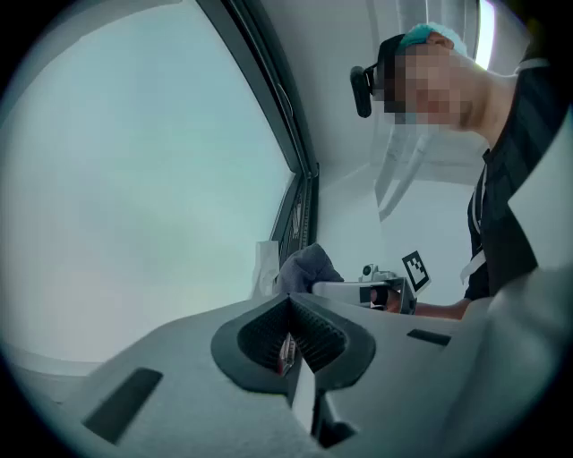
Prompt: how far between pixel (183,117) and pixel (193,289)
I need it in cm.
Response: ~36.2 centimeters.

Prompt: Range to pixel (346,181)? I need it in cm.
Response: ~60.9 centimeters.

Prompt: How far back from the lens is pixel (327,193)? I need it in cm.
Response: ~61.7 centimeters.

